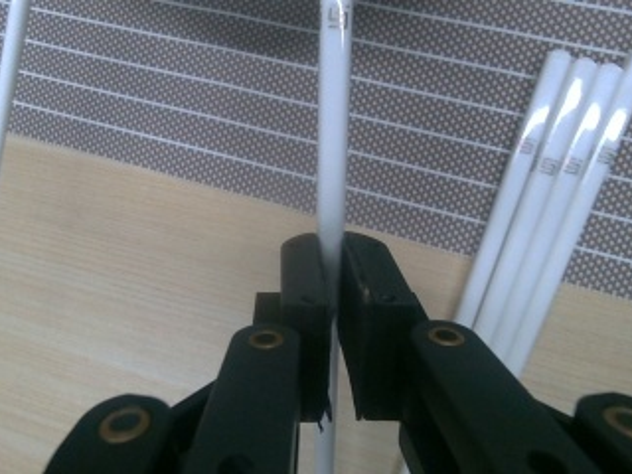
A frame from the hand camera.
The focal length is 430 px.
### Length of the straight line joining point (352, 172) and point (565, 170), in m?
around 0.069m

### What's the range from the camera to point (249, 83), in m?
around 0.159m

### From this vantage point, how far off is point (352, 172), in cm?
around 15.8cm

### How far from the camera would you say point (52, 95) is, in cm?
around 16.8cm

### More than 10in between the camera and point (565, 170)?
no

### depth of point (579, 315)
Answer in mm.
around 153mm

